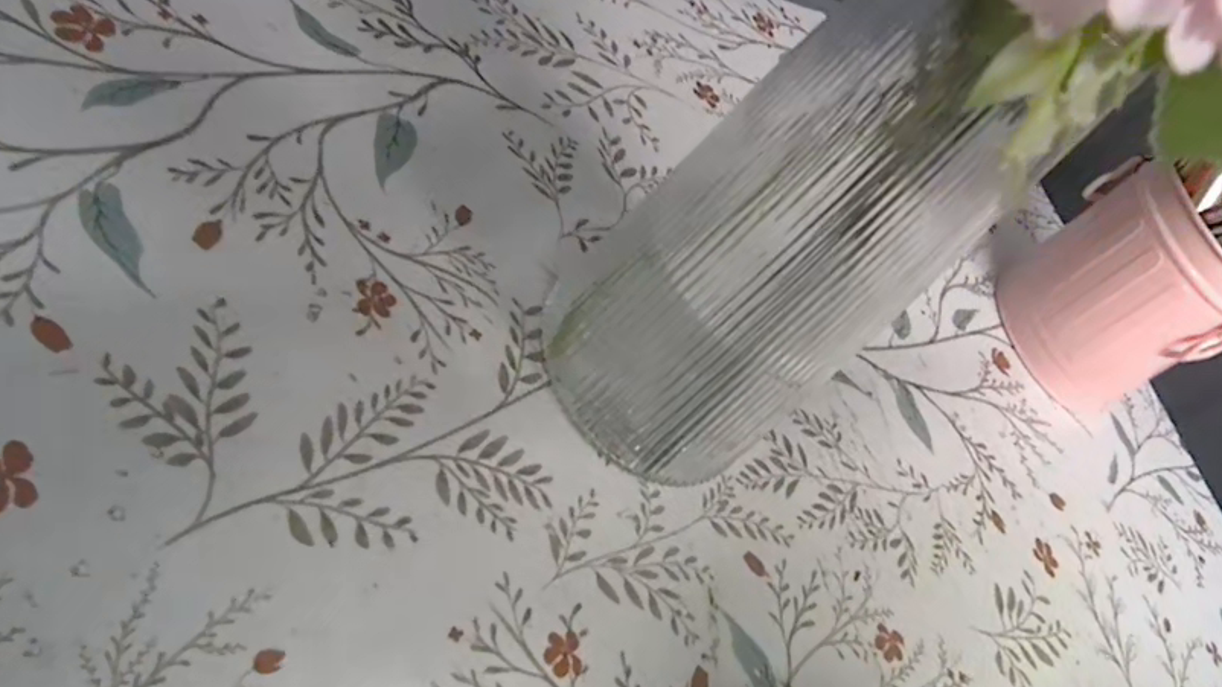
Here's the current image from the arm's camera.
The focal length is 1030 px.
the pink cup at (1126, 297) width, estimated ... 4.3 inches
